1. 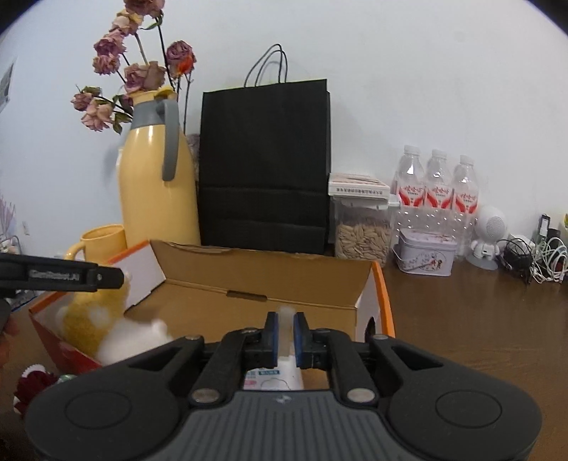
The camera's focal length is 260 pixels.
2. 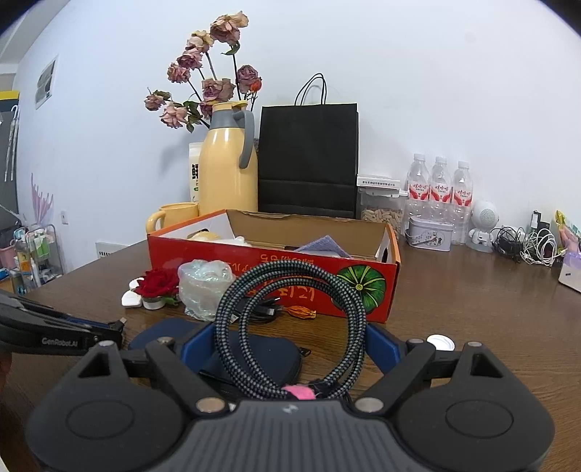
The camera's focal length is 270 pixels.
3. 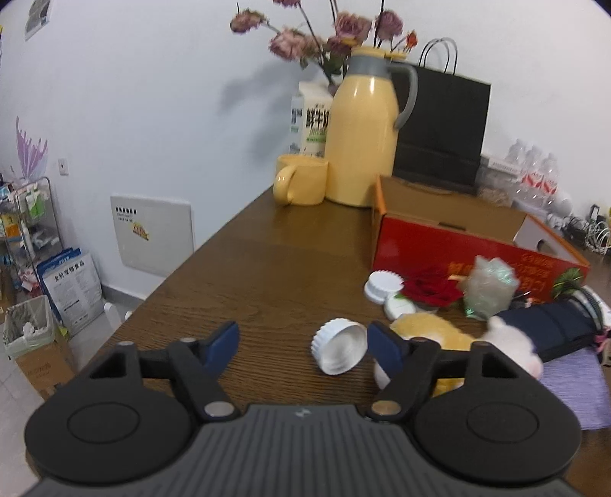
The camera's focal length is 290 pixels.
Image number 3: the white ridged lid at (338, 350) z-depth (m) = 0.19
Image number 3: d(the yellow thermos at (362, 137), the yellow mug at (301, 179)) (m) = 0.13
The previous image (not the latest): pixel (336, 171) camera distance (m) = 0.60
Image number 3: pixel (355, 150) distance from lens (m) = 0.48
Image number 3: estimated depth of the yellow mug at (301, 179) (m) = 0.48
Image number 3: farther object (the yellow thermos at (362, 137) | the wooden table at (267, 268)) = yellow thermos
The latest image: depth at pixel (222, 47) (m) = 0.65
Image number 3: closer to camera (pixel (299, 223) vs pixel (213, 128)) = pixel (299, 223)
